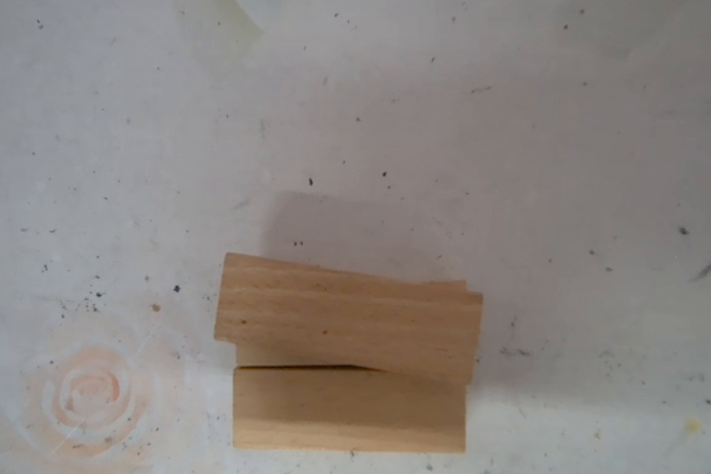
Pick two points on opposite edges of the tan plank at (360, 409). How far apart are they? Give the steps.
True span ≈ 7.4 cm
Opposite edges: (234, 407), (465, 412)
Span in the image = √((465 - 234)² + (412 - 407)²) = 231 px
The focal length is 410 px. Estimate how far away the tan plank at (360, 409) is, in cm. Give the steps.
Distance from the camera = focal length × true span / span in the image = 410 × 7.4 / 231 = 13.1 cm
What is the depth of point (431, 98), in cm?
14.5
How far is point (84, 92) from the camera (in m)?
0.153
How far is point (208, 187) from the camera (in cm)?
15.0
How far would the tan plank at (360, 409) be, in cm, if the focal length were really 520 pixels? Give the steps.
Distance from the camera = focal length × true span / span in the image = 520 × 7.4 / 231 = 16.7 cm
